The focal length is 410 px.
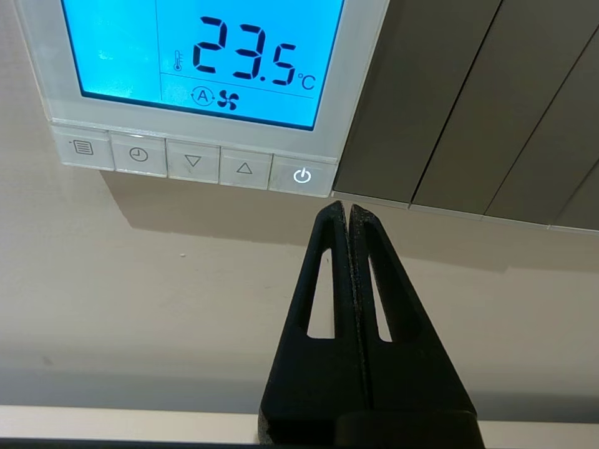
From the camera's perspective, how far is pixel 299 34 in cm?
10.0

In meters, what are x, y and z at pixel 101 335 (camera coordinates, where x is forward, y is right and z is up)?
(0.227, -0.109, -0.061)

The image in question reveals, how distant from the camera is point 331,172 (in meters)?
0.128

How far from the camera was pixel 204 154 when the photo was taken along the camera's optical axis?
0.123 m

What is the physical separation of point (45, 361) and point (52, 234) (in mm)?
121

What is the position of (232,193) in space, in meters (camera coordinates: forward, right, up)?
(0.156, -0.025, 0.012)

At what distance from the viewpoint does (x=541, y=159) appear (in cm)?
12.9

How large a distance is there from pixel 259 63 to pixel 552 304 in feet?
0.664

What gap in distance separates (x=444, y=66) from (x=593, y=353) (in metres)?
0.245

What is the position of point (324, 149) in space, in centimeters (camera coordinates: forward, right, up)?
(12.3, 0.8, 2.3)

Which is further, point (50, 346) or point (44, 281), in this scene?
point (50, 346)

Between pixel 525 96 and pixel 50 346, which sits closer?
pixel 525 96

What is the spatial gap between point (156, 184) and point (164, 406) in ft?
0.597

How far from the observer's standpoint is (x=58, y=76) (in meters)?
0.107

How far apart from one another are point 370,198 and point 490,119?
45 millimetres

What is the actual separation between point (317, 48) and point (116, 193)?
0.097 m

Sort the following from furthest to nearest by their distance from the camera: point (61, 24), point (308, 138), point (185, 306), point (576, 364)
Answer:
1. point (576, 364)
2. point (185, 306)
3. point (308, 138)
4. point (61, 24)

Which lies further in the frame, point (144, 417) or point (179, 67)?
point (144, 417)

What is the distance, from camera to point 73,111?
113mm

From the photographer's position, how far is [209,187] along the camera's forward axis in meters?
0.154

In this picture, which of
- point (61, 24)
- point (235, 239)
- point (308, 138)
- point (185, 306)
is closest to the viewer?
point (61, 24)

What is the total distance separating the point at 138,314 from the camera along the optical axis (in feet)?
0.701

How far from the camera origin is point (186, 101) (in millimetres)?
112
